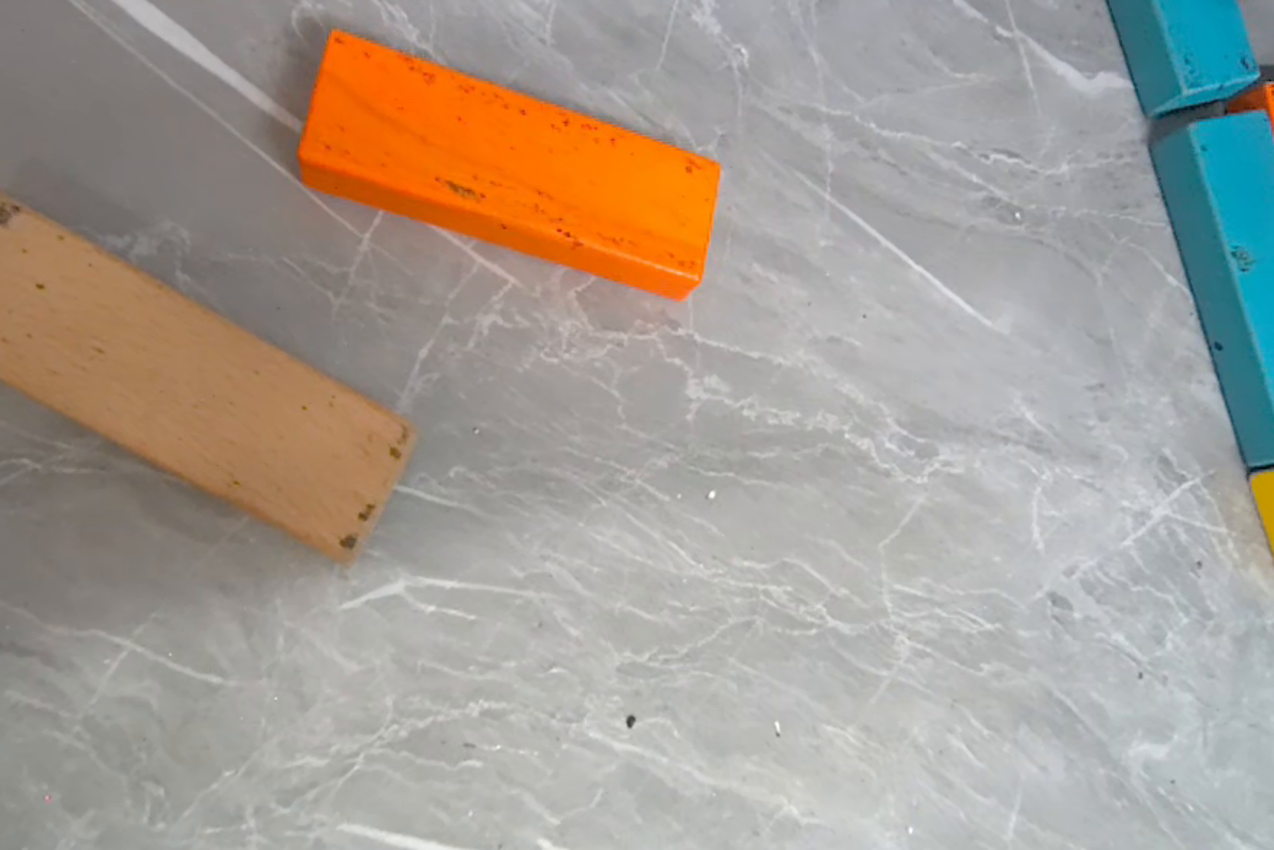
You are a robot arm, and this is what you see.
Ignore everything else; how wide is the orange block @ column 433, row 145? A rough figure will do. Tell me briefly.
Something like 0.03 m.
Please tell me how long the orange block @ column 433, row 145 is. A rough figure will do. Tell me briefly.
Approximately 0.09 m.
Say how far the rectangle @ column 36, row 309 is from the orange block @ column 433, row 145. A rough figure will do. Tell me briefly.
Close to 0.08 m.
